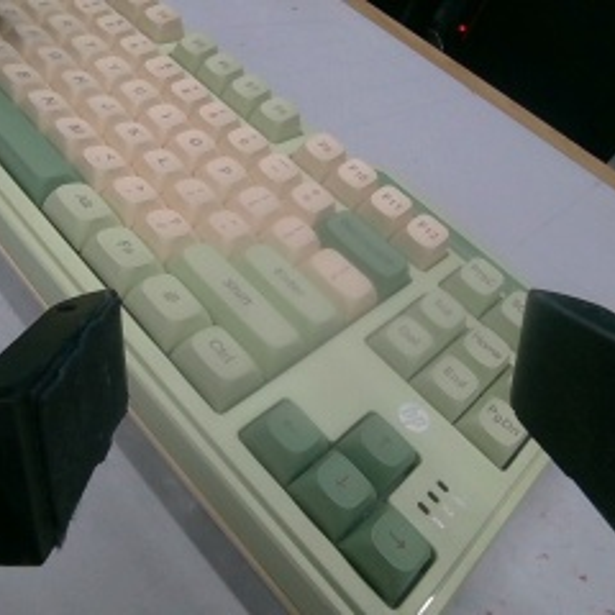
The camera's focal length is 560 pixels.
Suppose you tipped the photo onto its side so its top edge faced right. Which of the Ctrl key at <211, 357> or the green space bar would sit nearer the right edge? The green space bar
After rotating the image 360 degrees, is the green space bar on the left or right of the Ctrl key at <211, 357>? Left
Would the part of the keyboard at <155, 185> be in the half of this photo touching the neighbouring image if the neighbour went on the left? Yes
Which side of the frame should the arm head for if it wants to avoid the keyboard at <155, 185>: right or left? Right
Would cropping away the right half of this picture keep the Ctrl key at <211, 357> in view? Yes
